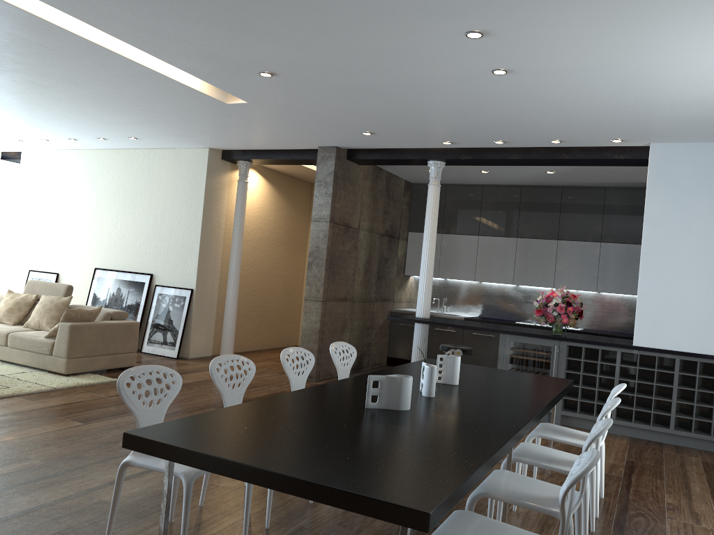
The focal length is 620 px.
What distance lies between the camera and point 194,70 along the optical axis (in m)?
5.24

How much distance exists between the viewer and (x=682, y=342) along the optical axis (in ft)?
19.8

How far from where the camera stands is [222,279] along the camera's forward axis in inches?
363

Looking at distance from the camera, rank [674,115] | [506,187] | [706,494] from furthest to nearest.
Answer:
[506,187]
[674,115]
[706,494]

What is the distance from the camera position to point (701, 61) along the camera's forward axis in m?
4.07

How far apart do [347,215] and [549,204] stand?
125 inches

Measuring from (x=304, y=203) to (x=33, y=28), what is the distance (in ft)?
22.2

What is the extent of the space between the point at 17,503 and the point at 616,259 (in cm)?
792

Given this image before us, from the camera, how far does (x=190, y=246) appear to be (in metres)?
8.79

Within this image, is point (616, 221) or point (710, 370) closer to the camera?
point (710, 370)

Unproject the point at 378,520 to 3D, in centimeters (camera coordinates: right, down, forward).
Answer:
(12, 145, 354)

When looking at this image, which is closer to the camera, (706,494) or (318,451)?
(318,451)

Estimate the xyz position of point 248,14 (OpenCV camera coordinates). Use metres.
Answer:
(-0.70, -1.63, 3.98)

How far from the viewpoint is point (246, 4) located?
383 cm

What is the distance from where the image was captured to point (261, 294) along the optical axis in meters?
10.2

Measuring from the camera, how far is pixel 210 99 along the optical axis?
613 centimetres

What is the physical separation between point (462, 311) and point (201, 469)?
8335 millimetres

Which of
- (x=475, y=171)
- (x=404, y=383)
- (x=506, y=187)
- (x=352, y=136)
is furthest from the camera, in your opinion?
(x=506, y=187)

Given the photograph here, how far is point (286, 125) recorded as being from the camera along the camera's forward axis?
693cm

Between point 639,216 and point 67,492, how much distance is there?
7.92 meters

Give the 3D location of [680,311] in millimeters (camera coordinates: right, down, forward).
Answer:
(3178, 434, 6067)

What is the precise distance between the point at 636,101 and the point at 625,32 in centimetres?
142
